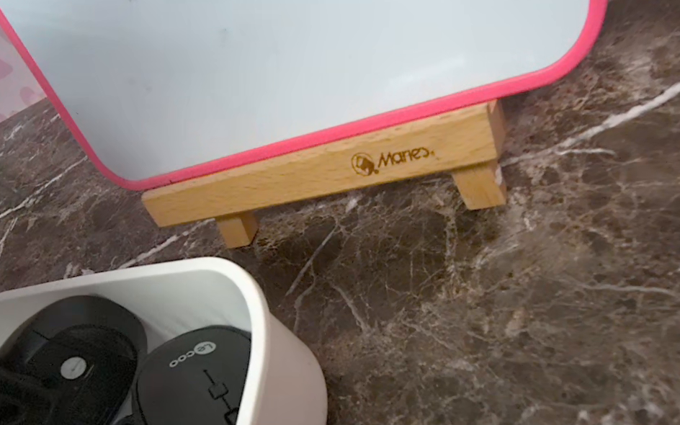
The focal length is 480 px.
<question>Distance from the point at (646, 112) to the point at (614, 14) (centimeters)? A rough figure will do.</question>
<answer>roughly 7 cm</answer>
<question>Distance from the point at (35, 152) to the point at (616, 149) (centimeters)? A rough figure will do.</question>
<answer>roughly 60 cm</answer>
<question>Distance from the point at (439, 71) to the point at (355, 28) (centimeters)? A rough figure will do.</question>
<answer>roughly 4 cm</answer>
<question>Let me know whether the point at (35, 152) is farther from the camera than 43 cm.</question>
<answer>yes</answer>
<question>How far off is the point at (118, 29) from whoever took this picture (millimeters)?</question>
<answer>roughly 254 mm</answer>
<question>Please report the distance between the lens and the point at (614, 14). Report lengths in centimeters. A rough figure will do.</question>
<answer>roughly 25 cm</answer>
